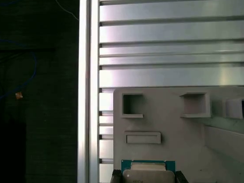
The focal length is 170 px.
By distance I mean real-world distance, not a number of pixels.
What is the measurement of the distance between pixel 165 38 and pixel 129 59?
0.230 ft

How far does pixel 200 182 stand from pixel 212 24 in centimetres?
25.9

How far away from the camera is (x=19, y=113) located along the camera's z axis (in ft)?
3.791

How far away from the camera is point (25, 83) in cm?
117.7

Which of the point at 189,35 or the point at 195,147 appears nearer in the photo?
the point at 195,147

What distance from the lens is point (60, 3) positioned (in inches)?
48.47

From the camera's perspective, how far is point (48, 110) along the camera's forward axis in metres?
1.145

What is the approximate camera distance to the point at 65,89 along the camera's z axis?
115.4 cm

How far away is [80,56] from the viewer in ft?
1.003

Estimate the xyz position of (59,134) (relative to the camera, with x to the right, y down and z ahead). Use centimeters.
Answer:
(-41.1, 28.1, 112.1)

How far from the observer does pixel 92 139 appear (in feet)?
0.958

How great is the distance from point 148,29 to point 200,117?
0.170 metres

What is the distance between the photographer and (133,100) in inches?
11.35

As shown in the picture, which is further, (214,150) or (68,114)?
(68,114)

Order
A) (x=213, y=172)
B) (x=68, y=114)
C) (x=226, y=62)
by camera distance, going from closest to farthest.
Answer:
(x=213, y=172), (x=226, y=62), (x=68, y=114)

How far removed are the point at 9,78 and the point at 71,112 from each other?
1.651 feet

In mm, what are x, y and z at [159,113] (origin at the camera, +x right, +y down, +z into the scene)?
(61, 36, 283)

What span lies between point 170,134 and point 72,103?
3.123 feet

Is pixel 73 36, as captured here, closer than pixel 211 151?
No

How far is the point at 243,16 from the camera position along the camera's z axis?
294mm

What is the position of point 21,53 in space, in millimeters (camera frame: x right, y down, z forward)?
(-678, -258, 1164)

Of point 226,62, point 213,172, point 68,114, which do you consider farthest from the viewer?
point 68,114

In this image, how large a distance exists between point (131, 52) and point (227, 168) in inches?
9.55
